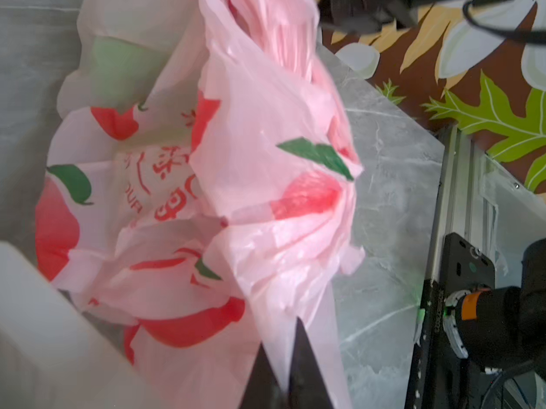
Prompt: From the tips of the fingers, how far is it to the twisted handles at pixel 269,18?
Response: Looks like 11.2 centimeters.

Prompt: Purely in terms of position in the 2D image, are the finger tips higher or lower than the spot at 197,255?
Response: In the 2D image, the finger tips appear lower than the spot at 197,255.

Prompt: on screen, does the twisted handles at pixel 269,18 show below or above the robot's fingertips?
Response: The twisted handles at pixel 269,18 appears above the robot's fingertips in the shot.

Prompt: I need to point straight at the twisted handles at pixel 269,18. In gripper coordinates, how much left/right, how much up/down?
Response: Go 0.6 centimeters to the left and 8.6 centimeters up.

